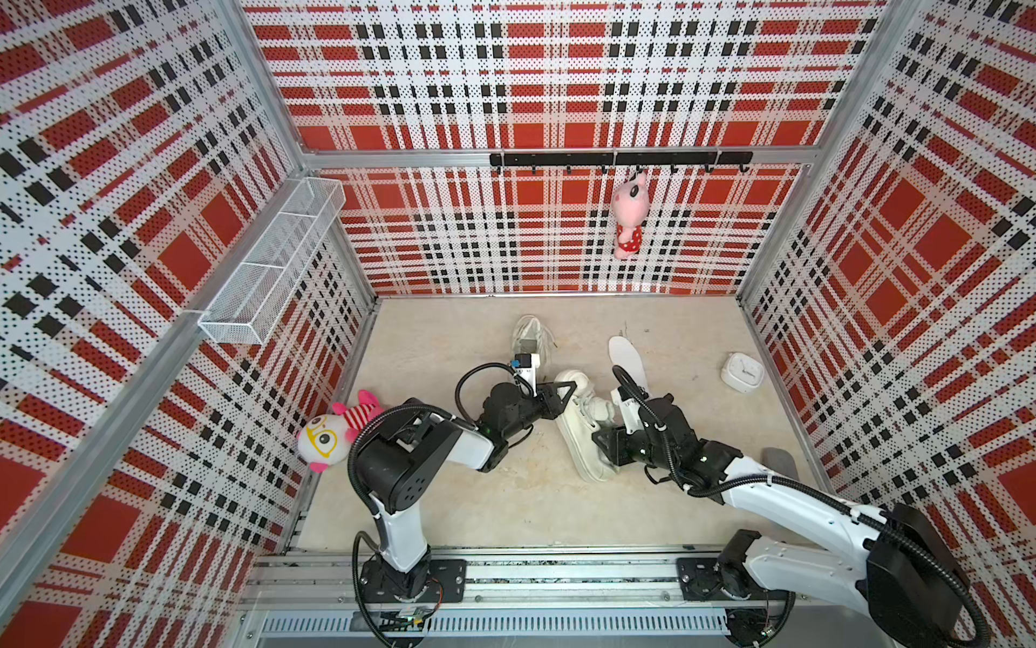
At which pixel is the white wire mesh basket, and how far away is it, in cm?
(245, 308), 69.9 cm
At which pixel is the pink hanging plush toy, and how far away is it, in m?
(629, 202), 0.914 m
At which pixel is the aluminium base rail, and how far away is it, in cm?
(506, 601), 74.1 cm
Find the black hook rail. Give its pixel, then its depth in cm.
(601, 158), 90.2 cm
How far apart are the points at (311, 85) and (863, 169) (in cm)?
115.0
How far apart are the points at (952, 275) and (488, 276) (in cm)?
103.9
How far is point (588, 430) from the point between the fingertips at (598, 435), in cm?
2.5
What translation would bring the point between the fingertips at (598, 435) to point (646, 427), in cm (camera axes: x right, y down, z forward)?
5.2, -5.9, -18.1
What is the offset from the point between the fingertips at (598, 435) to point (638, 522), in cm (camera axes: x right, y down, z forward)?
8.3, 18.1, 0.0
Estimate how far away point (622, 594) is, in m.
0.74
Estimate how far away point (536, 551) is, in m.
0.81
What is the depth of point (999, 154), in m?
0.57
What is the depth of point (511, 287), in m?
1.28
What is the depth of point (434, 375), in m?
1.06
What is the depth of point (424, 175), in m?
0.97
